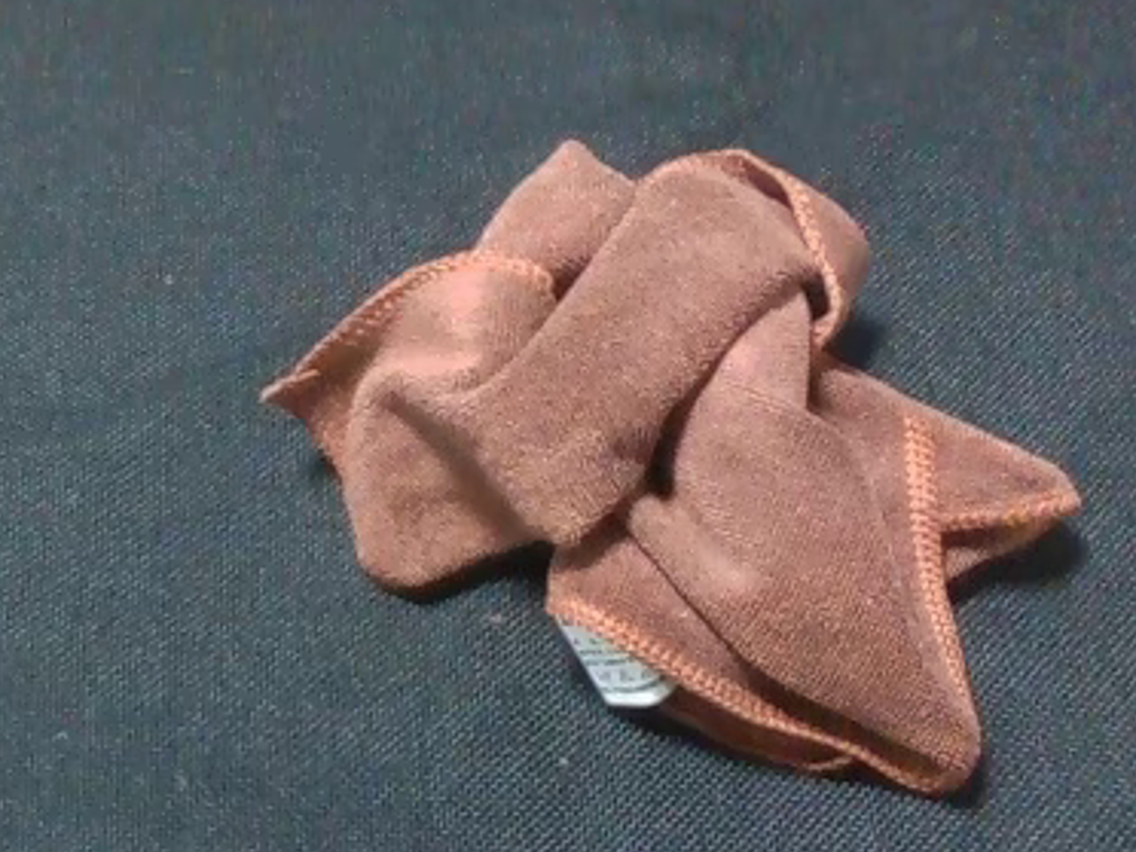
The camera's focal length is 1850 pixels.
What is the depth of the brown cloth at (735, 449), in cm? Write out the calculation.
Real size: about 14.3 cm
Endpoints: (390, 286), (978, 564)
Size in the image = sqrt((978 - 390)^2 + (564 - 286)^2) = 650 px
Depth = focal length * real size / size in the image = 1850 * 14.3 / 650 = 40.7 cm
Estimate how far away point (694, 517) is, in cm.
38.0
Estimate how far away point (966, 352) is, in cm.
45.2
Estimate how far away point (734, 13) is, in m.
0.512
